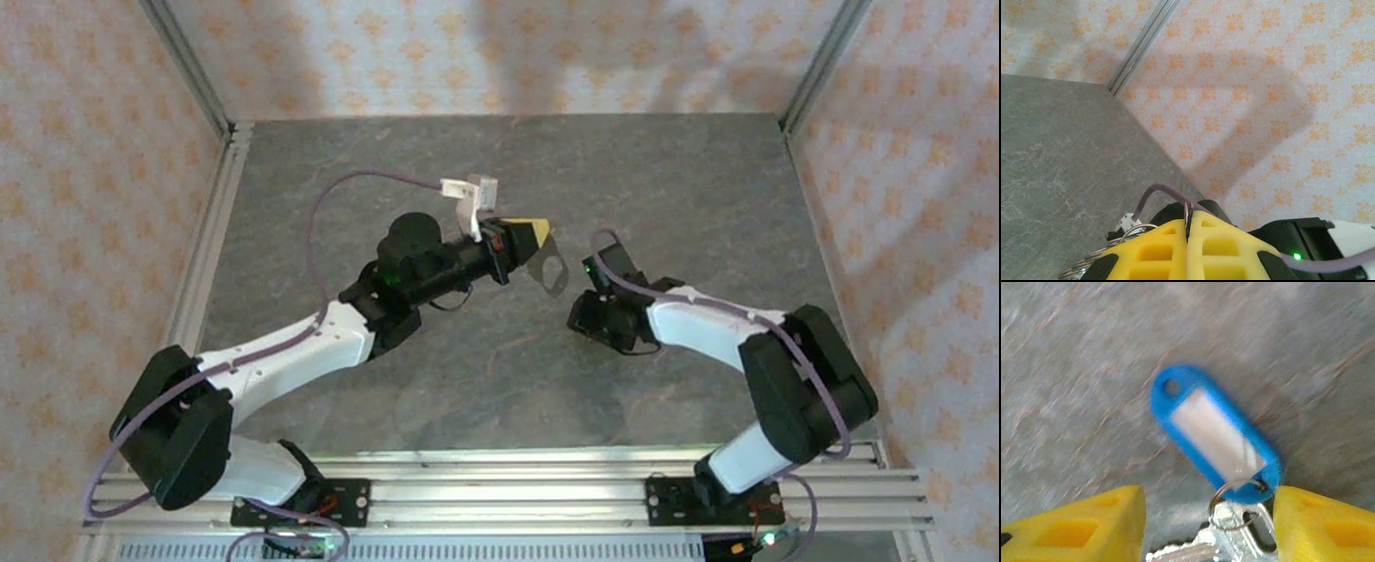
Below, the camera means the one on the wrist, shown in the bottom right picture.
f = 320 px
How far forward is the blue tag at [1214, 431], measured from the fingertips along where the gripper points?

11 mm

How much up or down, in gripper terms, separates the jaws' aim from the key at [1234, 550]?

20 mm down

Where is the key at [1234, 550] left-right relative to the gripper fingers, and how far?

8 mm to the right

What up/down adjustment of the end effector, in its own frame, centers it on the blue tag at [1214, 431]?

16 mm up

